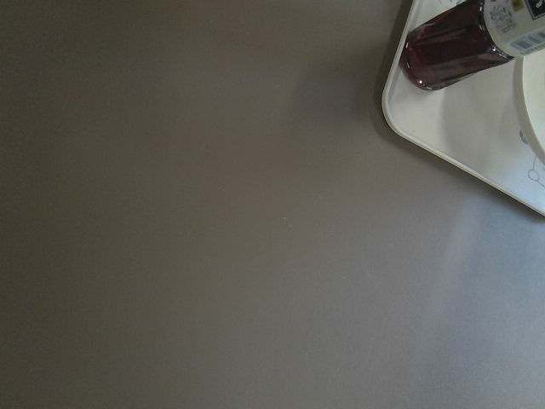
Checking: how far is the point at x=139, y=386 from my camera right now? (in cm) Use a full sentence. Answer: In this image, the depth of the point at x=139, y=386 is roughly 30.9 centimetres.
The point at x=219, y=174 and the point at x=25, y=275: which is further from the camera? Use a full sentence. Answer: Comparing the point at x=219, y=174 with the point at x=25, y=275, the object at greater depth is the point at x=219, y=174.
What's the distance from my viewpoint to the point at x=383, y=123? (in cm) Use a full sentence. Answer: The z-distance from the camera to the point at x=383, y=123 is 39.7 centimetres.
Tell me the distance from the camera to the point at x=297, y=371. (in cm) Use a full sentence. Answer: The camera sees the point at x=297, y=371 at a depth of 35.9 centimetres.
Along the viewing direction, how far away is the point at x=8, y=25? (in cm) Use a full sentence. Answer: The scene depth at the point at x=8, y=25 is 27.9 centimetres.
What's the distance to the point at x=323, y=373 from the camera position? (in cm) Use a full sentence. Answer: The estimated depth of the point at x=323, y=373 from the camera is 36.8 centimetres.
